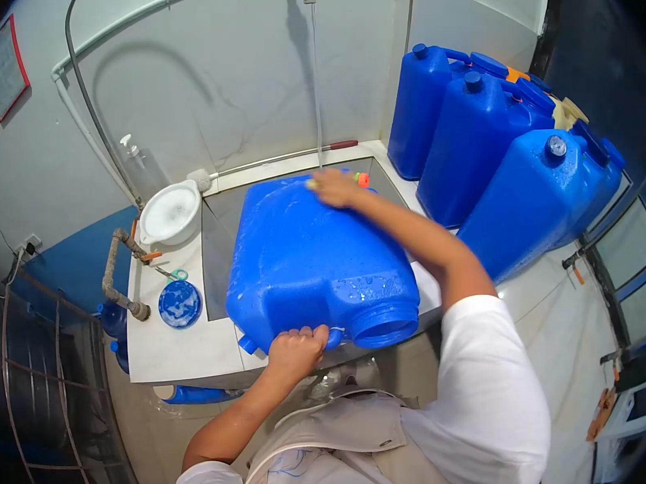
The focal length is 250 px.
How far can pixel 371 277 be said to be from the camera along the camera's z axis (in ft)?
1.215

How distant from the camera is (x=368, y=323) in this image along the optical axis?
1.205ft

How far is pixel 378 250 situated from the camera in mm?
397

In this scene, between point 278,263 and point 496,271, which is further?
point 496,271

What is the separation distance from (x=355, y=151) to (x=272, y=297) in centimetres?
62.4

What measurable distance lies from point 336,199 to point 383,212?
10.6 centimetres

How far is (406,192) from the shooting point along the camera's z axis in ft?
2.391

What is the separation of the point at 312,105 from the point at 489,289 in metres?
0.695

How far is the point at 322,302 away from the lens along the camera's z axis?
0.380 meters

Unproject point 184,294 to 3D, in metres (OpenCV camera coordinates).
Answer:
(-0.336, 0.128, 0.531)

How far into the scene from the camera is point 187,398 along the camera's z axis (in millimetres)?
855

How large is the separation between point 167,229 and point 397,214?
584 mm

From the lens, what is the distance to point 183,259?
2.007 feet

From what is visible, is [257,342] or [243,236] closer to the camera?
[257,342]

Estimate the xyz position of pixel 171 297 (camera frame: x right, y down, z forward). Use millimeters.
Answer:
(-374, 138, 523)

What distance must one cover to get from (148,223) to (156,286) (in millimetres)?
187

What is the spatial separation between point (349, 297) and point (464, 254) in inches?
6.97

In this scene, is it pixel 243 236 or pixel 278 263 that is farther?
pixel 243 236

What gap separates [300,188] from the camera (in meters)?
0.533

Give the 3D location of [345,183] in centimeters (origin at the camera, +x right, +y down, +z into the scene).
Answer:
(4.3, -10.9, 45.4)

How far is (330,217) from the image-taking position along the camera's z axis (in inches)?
17.93
